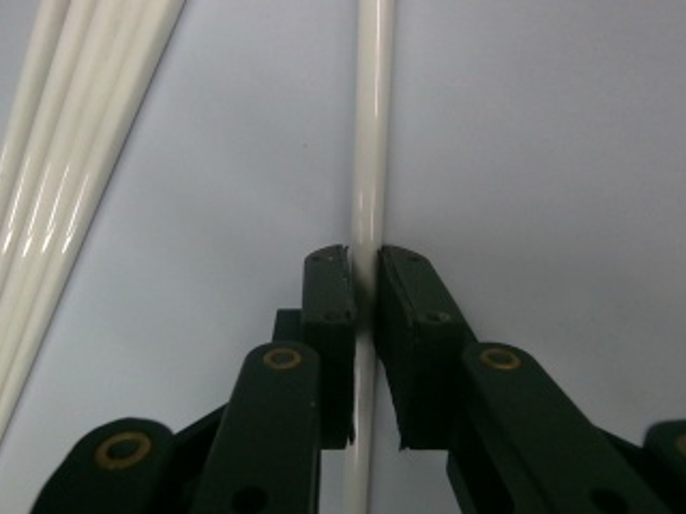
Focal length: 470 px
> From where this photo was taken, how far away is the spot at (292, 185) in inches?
4.4 inches
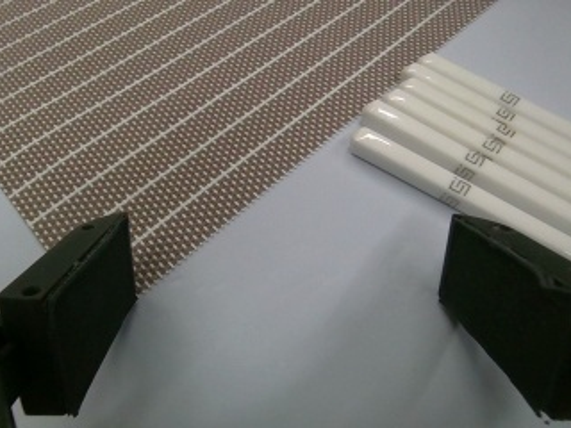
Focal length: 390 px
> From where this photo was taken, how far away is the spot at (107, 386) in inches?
3.4 inches
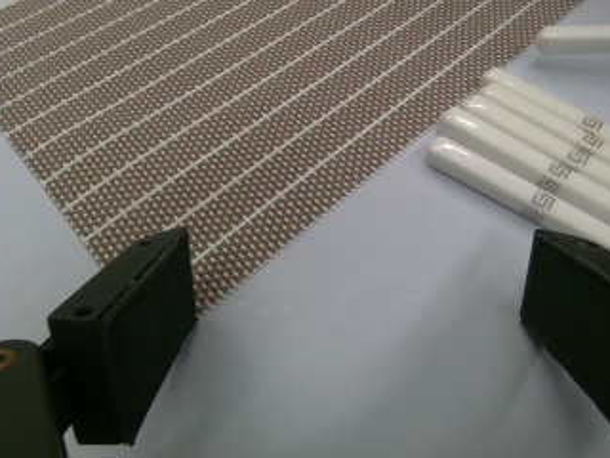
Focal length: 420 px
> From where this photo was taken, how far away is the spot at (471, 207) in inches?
4.4 inches
